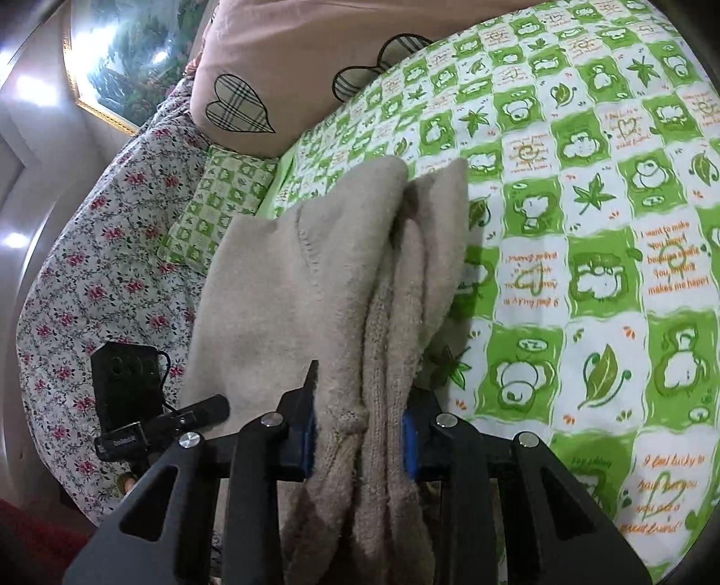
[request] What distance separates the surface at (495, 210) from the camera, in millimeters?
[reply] 155 mm
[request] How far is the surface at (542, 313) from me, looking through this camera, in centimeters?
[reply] 11.3 cm
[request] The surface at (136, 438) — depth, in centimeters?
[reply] 15.2 cm
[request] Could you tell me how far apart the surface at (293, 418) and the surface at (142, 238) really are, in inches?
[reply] 27.8 in
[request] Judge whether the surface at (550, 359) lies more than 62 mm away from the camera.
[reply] Yep
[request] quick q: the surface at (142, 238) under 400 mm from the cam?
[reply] Nope
